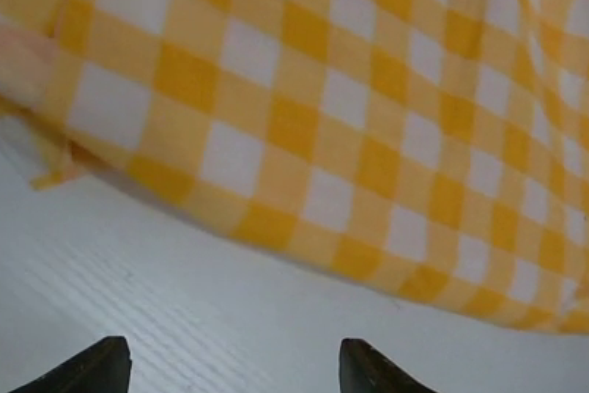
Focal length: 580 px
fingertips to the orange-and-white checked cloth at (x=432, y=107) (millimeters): 210
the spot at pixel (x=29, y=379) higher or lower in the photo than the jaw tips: lower
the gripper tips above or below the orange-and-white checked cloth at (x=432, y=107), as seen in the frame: below
